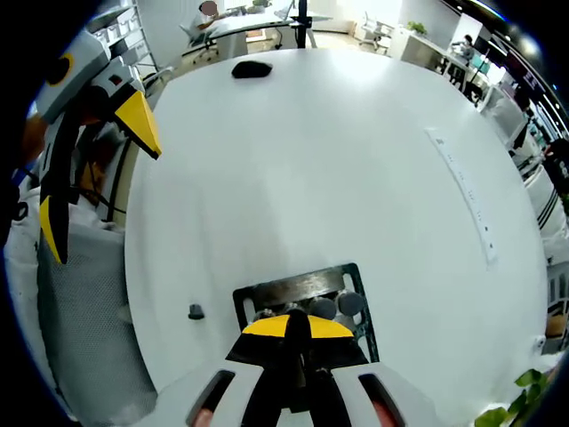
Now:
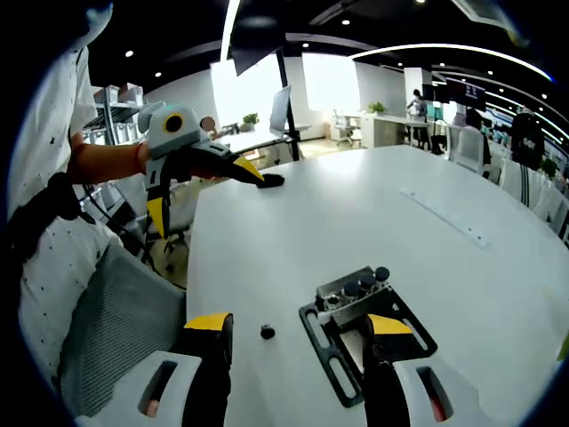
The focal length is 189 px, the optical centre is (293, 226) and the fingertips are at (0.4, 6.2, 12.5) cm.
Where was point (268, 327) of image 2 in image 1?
[197, 309]
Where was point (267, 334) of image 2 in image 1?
[195, 317]
